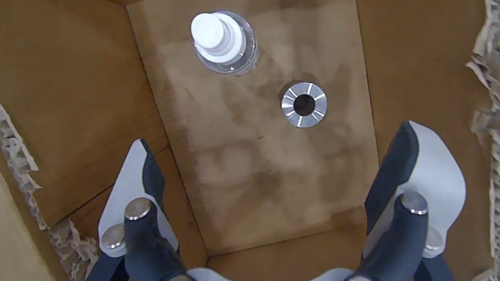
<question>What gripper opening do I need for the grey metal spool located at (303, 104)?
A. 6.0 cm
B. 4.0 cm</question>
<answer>B</answer>
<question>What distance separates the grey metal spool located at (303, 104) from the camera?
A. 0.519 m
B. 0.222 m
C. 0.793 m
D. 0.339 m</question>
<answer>B</answer>
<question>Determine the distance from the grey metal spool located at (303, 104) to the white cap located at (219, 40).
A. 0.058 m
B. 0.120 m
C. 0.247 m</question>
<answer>B</answer>
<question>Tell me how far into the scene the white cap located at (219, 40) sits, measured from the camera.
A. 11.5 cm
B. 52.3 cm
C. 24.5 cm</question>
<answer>A</answer>
